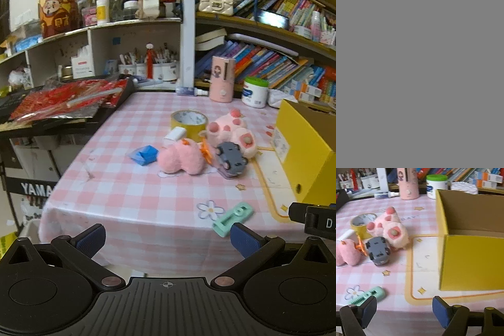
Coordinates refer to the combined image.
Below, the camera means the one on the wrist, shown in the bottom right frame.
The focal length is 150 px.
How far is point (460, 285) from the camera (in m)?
0.25
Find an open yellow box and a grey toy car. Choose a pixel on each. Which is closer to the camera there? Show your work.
Open yellow box: pixel (498, 254), depth: about 19.0 cm
Grey toy car: pixel (377, 250), depth: about 30.8 cm
Comparison: 19.0 < 30.8
Closer to the camera: open yellow box
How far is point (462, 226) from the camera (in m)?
0.40
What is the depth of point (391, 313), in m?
0.25
